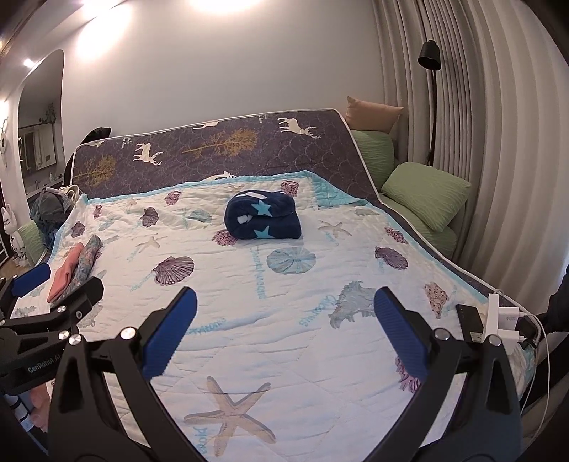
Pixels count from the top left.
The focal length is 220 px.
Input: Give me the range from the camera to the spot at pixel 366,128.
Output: 1291 mm
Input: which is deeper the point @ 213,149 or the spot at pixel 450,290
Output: the point @ 213,149
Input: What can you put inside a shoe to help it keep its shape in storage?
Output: Crumpled paper or a shoe tree
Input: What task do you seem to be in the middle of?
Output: It looks like tidying a bedroom, perhaps making the bed or handling folded fabric.
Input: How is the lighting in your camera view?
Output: The room is brightly lit, with glaring light spots near the top of the view.
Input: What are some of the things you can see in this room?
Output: Bed, folded fabric, cushions, curtains, lamp, mirror
